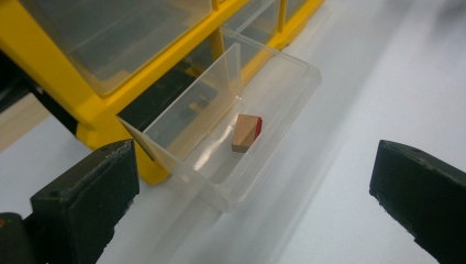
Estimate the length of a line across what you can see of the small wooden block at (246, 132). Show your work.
Real size: about 3.8 cm
Edge pixels: (242, 152), (251, 115)
Apparent size = sqrt((251 - 242)^2 + (152 - 115)^2) = 38 px
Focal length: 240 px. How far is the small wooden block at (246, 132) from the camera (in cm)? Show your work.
Depth = focal length * real size / apparent size = 240 * 3.8 / 38 = 24.0 cm
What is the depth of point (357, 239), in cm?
21.0
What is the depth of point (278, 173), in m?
0.247
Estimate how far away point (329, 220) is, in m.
0.220
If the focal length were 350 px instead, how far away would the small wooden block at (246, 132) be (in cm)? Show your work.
Depth = focal length * real size / apparent size = 350 * 3.8 / 38 = 35.0 cm
